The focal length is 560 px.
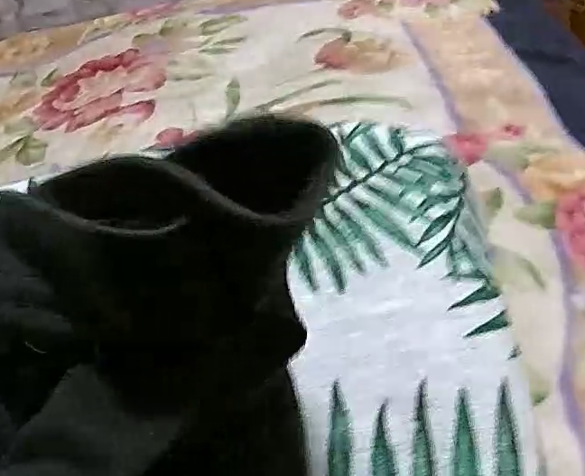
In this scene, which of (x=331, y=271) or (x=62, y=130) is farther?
(x=62, y=130)

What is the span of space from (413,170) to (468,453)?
0.439 feet

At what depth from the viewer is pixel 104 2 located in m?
1.836

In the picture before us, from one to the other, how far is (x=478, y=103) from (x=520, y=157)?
0.139 meters

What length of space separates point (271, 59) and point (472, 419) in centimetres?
88.4

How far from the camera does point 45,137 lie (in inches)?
34.72

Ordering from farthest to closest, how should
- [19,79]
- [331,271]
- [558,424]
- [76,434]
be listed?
1. [19,79]
2. [558,424]
3. [331,271]
4. [76,434]

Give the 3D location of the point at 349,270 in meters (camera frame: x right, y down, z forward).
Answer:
(0.021, 0.011, 0.205)

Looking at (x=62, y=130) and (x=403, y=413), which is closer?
(x=403, y=413)

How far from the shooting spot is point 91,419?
11.3 cm

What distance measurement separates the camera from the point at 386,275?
20.0 cm

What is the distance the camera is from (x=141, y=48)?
3.577 ft

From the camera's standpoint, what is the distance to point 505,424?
6.04 inches

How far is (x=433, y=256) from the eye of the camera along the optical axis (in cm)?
20.4

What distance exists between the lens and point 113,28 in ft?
3.944

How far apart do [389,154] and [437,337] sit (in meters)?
0.108

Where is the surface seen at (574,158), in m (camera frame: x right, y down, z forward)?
(0.378, -0.119, 0.687)

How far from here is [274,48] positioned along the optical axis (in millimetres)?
994

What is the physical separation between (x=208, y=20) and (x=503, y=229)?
31.43 inches

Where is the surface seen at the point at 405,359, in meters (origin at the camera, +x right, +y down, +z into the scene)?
(0.036, 0.036, 0.174)

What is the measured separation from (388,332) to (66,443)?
10.9 cm

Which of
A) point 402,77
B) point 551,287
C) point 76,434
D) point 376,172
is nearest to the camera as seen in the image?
point 76,434

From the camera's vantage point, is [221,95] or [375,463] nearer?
[375,463]
